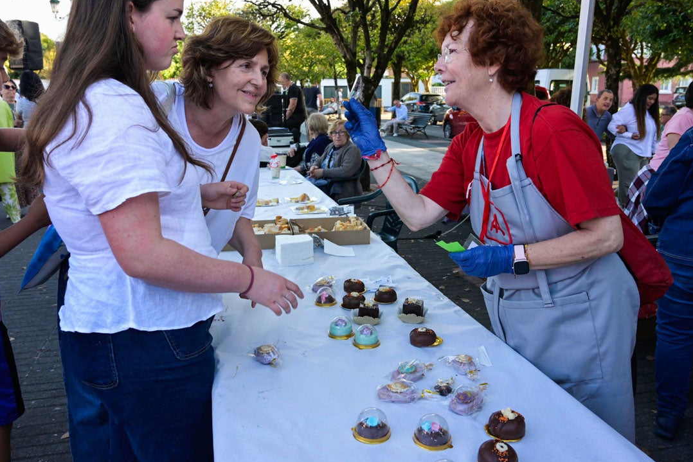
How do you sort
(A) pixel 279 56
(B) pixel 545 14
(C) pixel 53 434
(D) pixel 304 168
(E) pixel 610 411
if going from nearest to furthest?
(E) pixel 610 411
(A) pixel 279 56
(C) pixel 53 434
(D) pixel 304 168
(B) pixel 545 14

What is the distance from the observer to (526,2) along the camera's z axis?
4.99 meters

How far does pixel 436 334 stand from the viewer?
1.88m

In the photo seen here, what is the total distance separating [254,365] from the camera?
1722 mm

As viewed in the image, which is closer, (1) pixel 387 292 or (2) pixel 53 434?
(1) pixel 387 292

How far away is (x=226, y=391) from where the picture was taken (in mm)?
1542

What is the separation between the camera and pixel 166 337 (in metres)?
1.33

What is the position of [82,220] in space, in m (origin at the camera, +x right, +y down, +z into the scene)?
(-0.59, -0.02, 1.23)

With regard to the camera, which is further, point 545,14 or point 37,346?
point 545,14

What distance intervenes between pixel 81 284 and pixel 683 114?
16.0ft

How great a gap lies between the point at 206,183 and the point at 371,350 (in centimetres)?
79

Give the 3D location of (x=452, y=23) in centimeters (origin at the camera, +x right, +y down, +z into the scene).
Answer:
(34, -67, 175)

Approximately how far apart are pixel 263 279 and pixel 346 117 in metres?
1.14

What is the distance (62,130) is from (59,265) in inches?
37.6

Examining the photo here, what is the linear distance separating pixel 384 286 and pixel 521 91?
1.01 meters

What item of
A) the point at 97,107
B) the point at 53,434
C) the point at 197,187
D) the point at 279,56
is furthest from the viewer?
the point at 53,434

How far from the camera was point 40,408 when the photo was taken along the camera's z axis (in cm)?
330

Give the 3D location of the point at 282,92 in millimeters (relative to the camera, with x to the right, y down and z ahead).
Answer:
(-1520, -3307, 12902)

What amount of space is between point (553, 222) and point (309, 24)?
11278mm

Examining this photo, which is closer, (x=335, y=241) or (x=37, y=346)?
(x=335, y=241)

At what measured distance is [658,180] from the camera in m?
2.70

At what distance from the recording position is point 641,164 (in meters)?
7.38

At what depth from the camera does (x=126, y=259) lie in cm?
114
